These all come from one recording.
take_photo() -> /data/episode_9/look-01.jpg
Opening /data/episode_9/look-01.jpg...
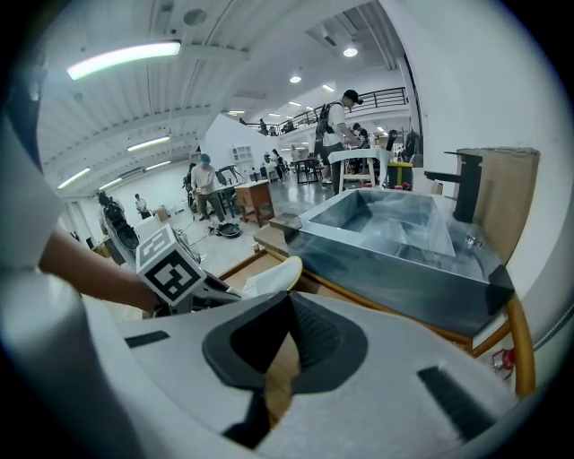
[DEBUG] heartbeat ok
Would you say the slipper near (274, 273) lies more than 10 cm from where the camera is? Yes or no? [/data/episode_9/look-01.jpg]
yes

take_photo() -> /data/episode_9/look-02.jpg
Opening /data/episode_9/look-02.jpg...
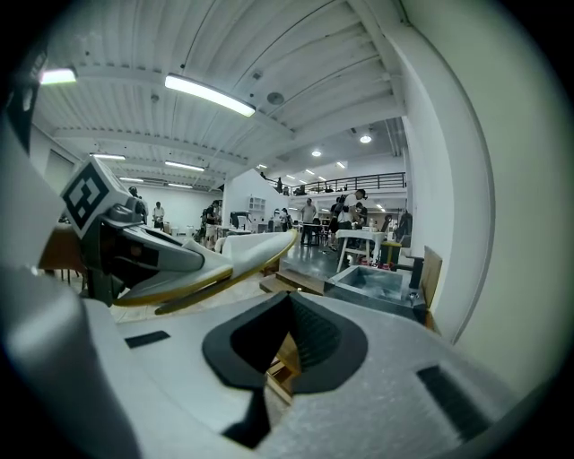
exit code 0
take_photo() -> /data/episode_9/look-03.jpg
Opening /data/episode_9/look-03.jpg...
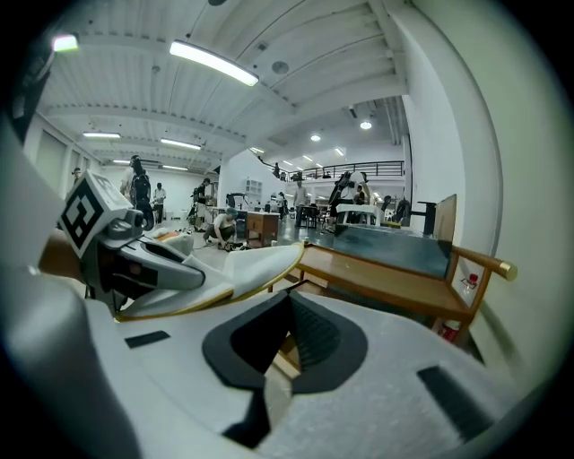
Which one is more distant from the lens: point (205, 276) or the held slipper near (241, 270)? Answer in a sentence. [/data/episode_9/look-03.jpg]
Ranking point (205, 276) and the held slipper near (241, 270) by depth, the farther comes out as the held slipper near (241, 270).

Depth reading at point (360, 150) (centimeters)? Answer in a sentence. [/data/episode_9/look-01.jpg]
The distance between the lens and point (360, 150) is 129.5 cm.

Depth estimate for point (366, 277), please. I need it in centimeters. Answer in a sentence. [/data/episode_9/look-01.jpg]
Point (366, 277) sits 24.1 cm from the camera.

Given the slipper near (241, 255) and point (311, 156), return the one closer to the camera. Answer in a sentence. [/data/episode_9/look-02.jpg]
Checking the slipper near (241, 255) against point (311, 156), the one with less depth is the slipper near (241, 255).

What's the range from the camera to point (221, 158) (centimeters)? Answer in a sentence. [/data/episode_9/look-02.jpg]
The scene depth at point (221, 158) is 326.6 cm.

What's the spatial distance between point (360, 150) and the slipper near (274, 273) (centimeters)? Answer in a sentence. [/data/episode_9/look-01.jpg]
The 3D distance between point (360, 150) and the slipper near (274, 273) comes to 159.2 cm.

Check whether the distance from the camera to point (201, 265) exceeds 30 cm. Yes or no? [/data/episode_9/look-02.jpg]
no

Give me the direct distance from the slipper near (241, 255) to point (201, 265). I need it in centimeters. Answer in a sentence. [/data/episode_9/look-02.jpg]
Point (201, 265) lies at a distance from the slipper near (241, 255) of about 5.9 cm.

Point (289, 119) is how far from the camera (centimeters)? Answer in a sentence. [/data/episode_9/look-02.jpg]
Measured from the camera, point (289, 119) is 205.8 cm away.

